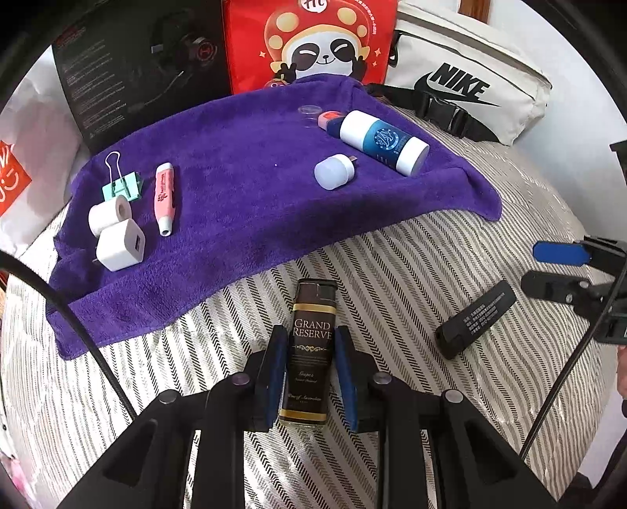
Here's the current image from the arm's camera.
The spot at (327,65) and the spot at (307,407) differ in depth, and the closer of them is the spot at (307,407).
In this image, the depth of the spot at (396,132) is roughly 16.4 centimeters.
The segment joining the spot at (396,132) and the spot at (159,398) has a length of 22.4 centimeters.
Seen from the camera, the spot at (287,290) lies at a depth of 13.8 centimeters.
Subtracting the depth of the spot at (291,293) from that of the spot at (367,236) gives 2.1 centimeters.
Looking through the camera, the spot at (159,398) is about 6.0 centimeters away.
